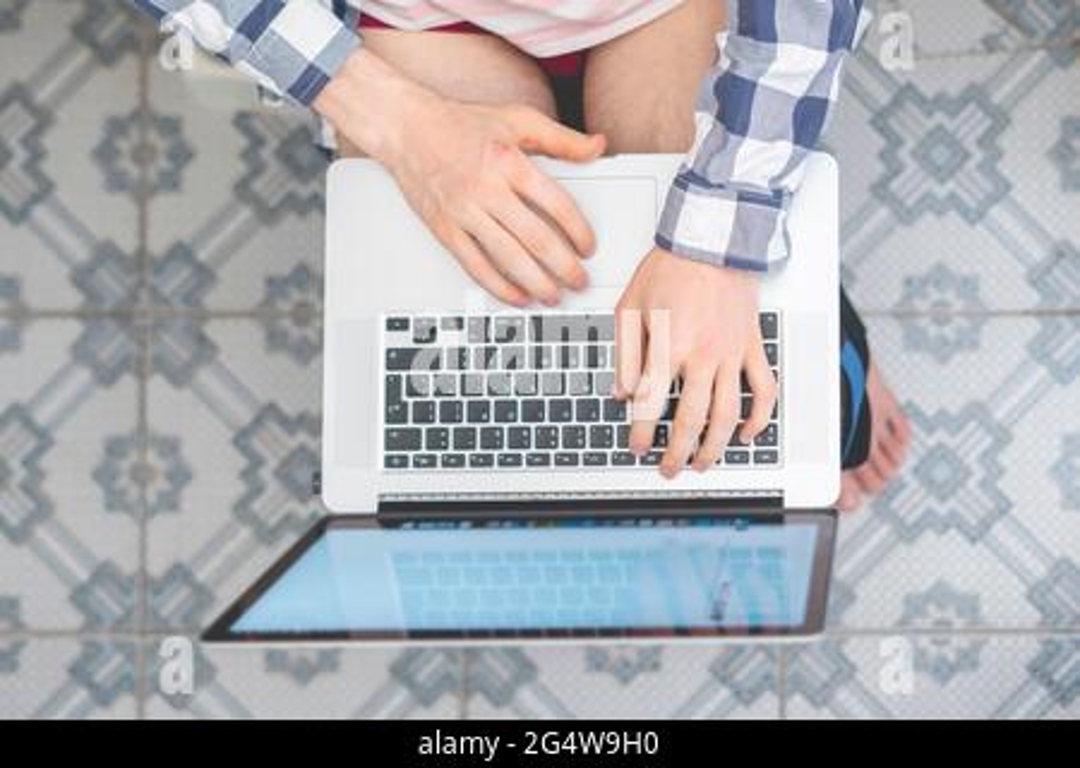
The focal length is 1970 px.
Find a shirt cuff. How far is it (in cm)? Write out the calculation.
Position in the image: (726, 226)
Opposite edges: (661, 217), (786, 236)
Size in the image = √((786 − 661)² + (236 − 217)²) = 126 px
Physical size ≈ 8.0 cm
Depth = focal length × physical size ÷ size in the image = 1970 × 8.0 ÷ 126 = 125.1 cm
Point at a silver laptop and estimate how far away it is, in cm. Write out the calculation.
Position in the image: (548, 450)
Opposite edges: (322, 459), (836, 426)
Size in the image = √((836 − 322)² + (459 − 426)²) = 515 px
Physical size ≈ 34.2 cm
Depth = focal length × physical size ÷ size in the image = 1970 × 34.2 ÷ 515 = 130.8 cm
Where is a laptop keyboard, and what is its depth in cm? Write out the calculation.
Position in the image: (526, 394)
Opposite edges: (387, 385), (776, 414)
Size in the image = √((776 − 387)² + (414 − 385)²) = 390 px
Physical size ≈ 26.2 cm
Depth = focal length × physical size ÷ size in the image = 1970 × 26.2 ÷ 390 = 132.3 cm
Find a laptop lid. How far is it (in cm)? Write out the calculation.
Position in the image: (541, 579)
Opposite edges: (224, 613), (829, 570)
Size in the image = √((829 − 224)² + (613 − 570)²) = 607 px
Physical size ≈ 39.5 cm
Depth = focal length × physical size ÷ size in the image = 1970 × 39.5 ÷ 607 = 128.2 cm
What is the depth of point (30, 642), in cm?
171.2
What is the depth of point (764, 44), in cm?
119.8
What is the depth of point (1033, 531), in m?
1.650
